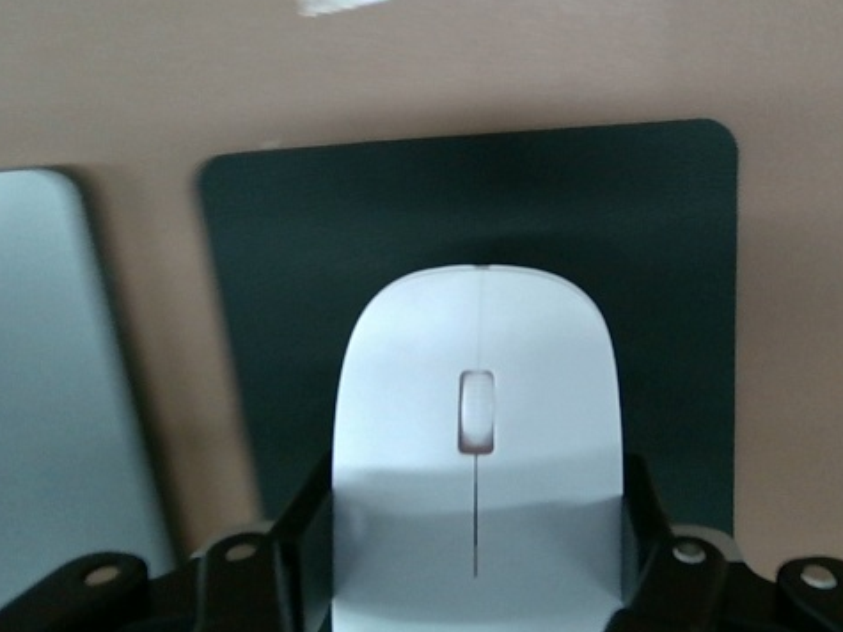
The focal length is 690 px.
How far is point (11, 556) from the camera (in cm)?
22.9
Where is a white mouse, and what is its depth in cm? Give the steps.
Pixel: (478, 444)
Edge pixels: (332, 455), (622, 455)
Size in the image = 622 - 332 = 290 px
Real size: about 5.7 cm
Distance = focal length * real size / size in the image = 690 * 5.7 / 290 = 13.6 cm
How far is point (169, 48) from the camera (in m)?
0.193
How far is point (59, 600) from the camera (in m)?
0.101
